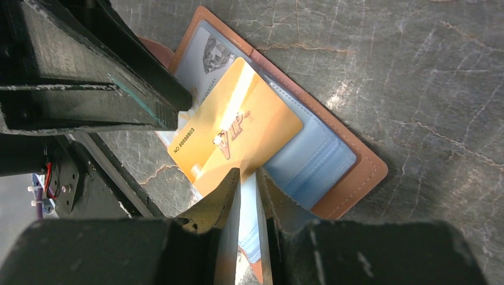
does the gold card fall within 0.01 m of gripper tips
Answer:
no
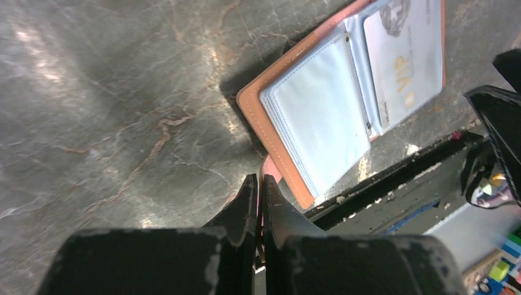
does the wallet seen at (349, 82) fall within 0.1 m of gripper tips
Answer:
yes
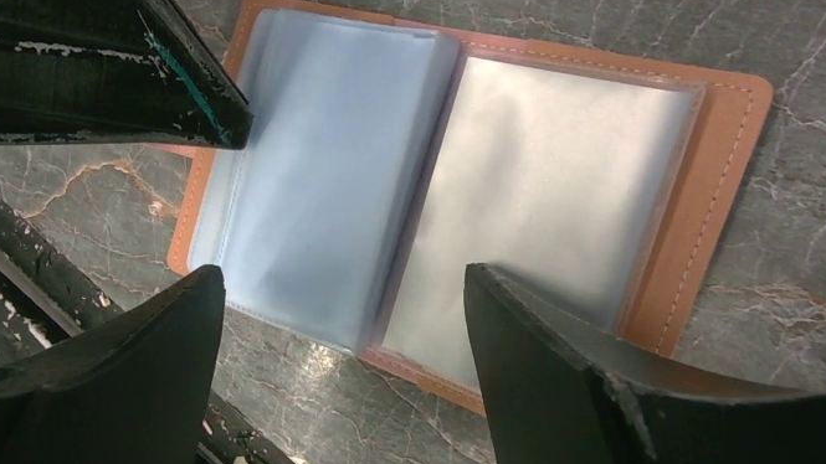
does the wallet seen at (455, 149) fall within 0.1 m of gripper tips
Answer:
yes
